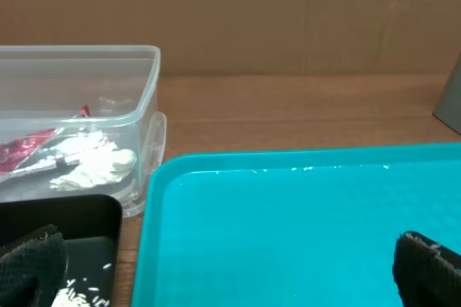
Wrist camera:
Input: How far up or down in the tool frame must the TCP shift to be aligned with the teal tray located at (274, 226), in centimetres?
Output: 15.1 centimetres down
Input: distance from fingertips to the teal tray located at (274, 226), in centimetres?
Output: 23.1 centimetres
